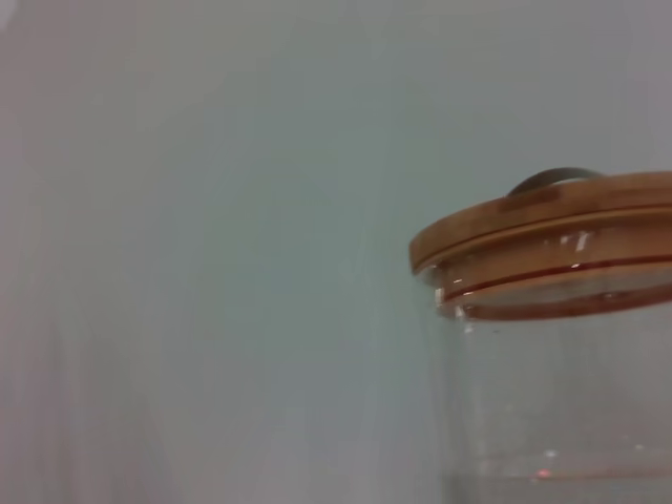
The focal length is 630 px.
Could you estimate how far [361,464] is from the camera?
0.47 metres

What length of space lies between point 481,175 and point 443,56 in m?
0.10

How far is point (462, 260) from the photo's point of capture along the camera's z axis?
26.8 centimetres

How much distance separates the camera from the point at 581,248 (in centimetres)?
23.8

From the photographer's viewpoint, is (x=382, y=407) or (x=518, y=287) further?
(x=382, y=407)

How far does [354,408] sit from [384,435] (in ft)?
0.10

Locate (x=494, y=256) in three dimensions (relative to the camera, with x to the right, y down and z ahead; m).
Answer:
(0.060, 0.001, 0.255)

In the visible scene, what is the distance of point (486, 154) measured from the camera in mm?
462

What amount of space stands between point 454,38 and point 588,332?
0.860ft

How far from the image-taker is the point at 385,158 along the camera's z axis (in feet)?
1.59

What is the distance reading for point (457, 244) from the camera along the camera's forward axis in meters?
0.26

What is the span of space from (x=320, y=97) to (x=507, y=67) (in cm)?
14.4

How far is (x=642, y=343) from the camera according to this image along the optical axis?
307mm

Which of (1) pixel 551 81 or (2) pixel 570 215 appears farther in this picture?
(1) pixel 551 81

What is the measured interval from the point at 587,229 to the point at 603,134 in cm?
22.0

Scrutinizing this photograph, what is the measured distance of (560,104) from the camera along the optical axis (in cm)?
44.5

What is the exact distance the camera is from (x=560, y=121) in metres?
0.44

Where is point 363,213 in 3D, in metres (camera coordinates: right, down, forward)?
(0.016, -0.031, 0.489)

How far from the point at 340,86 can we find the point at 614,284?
0.30 m

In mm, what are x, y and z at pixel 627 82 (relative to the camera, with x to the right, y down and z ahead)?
(186, -113, 421)

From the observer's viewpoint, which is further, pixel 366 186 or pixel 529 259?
pixel 366 186
